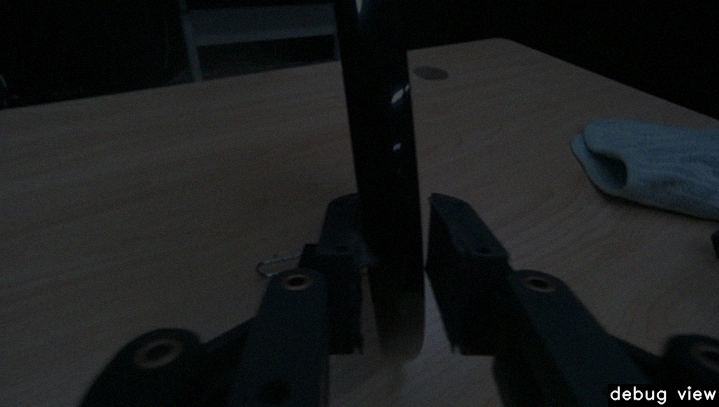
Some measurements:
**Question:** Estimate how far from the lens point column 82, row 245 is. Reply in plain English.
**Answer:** About 9.2 inches.

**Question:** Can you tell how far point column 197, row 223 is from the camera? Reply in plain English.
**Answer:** Looks like 10.1 inches.

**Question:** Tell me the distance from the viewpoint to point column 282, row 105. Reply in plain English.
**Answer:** Around 15.7 inches.

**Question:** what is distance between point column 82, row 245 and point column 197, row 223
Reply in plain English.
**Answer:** Around 2.7 inches, point to point.

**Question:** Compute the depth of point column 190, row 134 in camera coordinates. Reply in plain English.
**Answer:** That's 13.4 inches.

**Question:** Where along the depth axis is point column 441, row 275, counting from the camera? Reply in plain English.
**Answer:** It's 3.7 inches away.

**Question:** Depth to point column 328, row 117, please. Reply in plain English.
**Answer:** It's 15.3 inches away.

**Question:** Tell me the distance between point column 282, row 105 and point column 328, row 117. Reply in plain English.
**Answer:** 2.1 inches or so.

